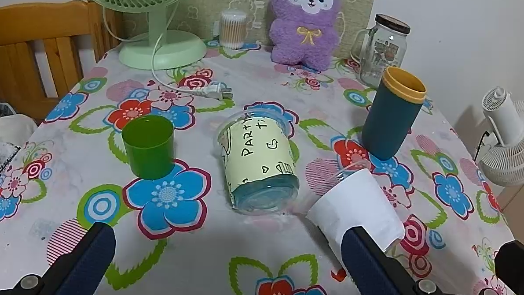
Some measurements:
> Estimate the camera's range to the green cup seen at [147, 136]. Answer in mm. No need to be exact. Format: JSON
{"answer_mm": 280}
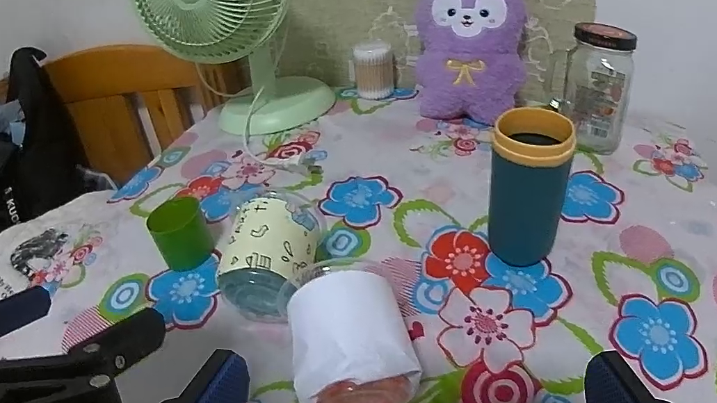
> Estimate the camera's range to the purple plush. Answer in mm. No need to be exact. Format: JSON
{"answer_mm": 462}
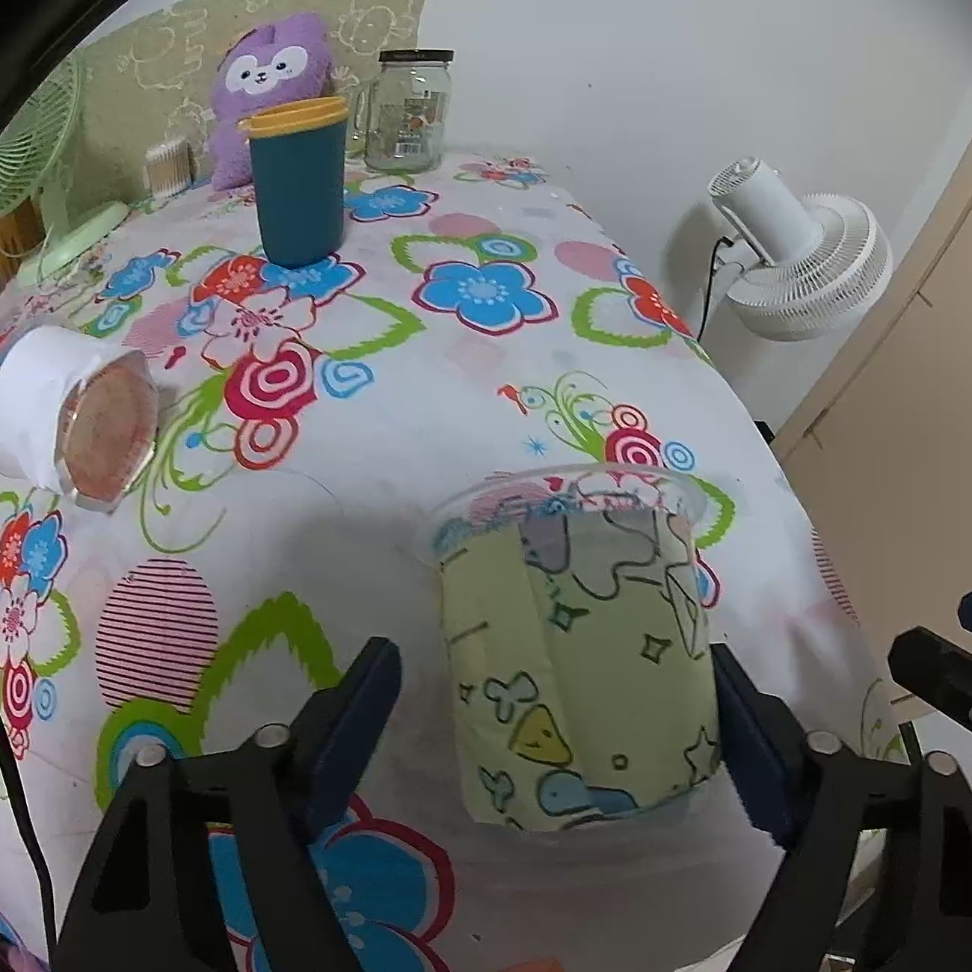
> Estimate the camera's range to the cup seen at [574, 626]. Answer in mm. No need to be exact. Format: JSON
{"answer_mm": 81}
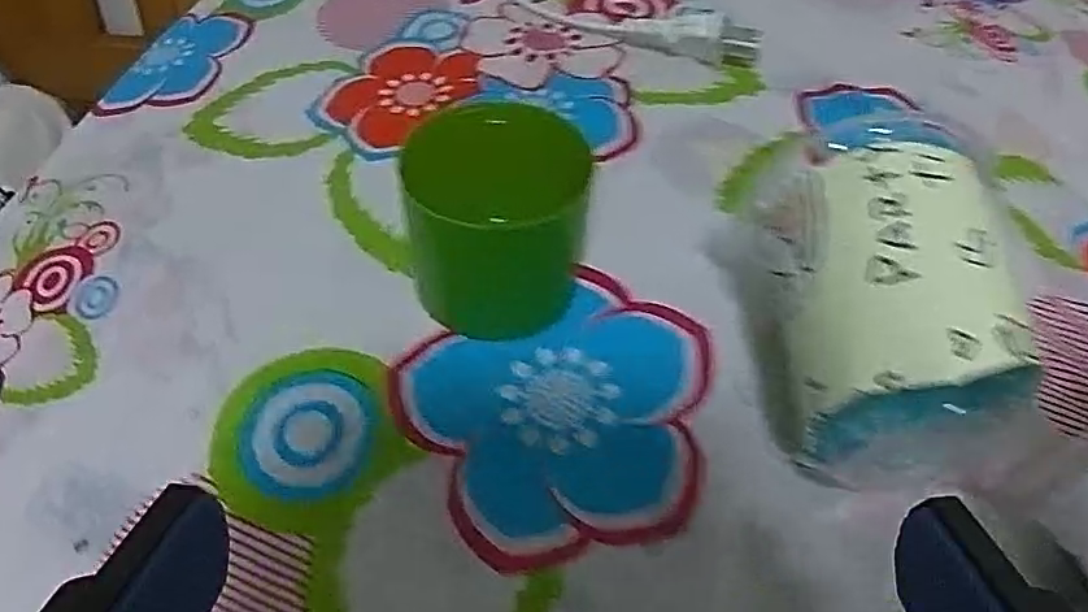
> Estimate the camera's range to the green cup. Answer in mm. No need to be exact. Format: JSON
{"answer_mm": 232}
